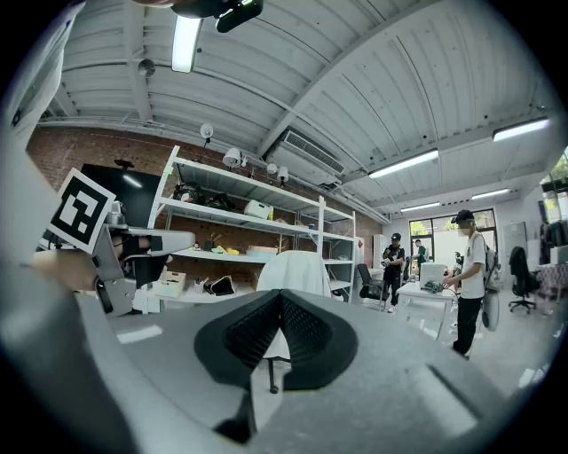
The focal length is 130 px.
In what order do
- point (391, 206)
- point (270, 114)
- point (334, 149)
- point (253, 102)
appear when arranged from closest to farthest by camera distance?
point (253, 102), point (270, 114), point (334, 149), point (391, 206)

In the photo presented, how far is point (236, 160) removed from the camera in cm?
141.2

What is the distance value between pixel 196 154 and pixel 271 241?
5.834 ft

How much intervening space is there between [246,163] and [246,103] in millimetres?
930

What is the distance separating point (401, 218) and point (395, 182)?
9.114ft

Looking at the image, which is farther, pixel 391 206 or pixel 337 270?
pixel 391 206

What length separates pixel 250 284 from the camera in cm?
175.7

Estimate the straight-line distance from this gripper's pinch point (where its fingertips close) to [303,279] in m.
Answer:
0.708

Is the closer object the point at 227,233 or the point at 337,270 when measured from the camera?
the point at 227,233

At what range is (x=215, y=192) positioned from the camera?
5.739 feet

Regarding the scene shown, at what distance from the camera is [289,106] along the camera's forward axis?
3.902 feet

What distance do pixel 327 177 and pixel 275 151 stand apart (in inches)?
43.85

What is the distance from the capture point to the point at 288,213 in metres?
2.390

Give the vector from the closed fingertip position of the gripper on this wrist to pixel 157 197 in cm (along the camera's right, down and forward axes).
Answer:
(-106.5, -28.9, 79.9)

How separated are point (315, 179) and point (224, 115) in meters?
1.899

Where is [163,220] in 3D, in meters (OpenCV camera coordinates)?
(-1.488, -0.053, 1.379)

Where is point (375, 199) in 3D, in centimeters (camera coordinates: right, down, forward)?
(288.5, -77.9, 357.0)

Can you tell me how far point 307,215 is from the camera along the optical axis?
2581 millimetres

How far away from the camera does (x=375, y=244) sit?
13.367 feet

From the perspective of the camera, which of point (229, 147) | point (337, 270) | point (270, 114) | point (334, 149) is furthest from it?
point (337, 270)

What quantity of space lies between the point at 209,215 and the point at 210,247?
381 millimetres

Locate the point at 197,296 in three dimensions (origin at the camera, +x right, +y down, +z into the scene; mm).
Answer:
(-769, 663, 1026)

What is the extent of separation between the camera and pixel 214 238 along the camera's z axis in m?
1.712

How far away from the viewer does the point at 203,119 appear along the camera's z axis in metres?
1.535

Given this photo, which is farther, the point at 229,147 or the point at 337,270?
the point at 337,270

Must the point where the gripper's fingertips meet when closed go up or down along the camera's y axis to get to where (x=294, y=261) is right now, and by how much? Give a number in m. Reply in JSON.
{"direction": "down", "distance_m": 0.164}

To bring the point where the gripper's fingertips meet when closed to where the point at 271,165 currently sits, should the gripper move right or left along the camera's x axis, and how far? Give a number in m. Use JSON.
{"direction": "left", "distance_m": 0.122}
